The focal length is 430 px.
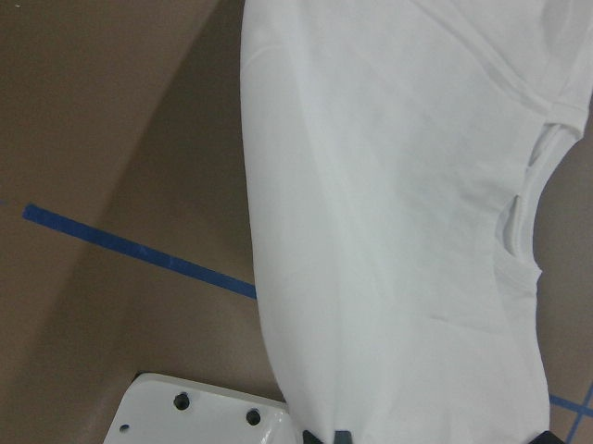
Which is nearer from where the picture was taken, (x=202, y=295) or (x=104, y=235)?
(x=104, y=235)

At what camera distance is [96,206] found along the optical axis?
281mm

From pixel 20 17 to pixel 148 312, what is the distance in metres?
0.200

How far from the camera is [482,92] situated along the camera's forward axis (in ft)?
1.235

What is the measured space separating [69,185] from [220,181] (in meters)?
0.096

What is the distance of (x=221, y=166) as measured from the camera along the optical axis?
306 mm

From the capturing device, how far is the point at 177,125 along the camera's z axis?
11.51 inches

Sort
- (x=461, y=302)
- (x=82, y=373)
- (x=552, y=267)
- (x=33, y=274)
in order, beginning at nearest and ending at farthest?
1. (x=33, y=274)
2. (x=82, y=373)
3. (x=461, y=302)
4. (x=552, y=267)

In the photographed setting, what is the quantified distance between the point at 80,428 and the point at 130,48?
0.855 feet

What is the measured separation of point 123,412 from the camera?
0.295 m

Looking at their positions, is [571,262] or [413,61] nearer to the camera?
[413,61]

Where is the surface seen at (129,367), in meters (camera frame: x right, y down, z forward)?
(-0.118, 0.101, 0.304)

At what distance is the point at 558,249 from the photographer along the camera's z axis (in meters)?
0.443

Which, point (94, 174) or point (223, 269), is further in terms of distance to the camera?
point (223, 269)

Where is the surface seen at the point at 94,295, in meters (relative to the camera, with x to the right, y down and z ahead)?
(-0.135, 0.048, 0.289)

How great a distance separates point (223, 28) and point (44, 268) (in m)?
0.198

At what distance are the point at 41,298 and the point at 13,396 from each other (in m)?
0.069

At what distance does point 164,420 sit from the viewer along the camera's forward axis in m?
0.302

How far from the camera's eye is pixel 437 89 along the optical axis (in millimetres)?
359

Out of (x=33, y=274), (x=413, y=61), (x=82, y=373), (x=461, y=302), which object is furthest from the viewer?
(x=461, y=302)

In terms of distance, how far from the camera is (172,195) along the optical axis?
0.976 feet

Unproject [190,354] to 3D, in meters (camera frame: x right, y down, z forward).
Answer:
(-0.079, 0.097, 0.319)

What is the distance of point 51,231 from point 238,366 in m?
0.165
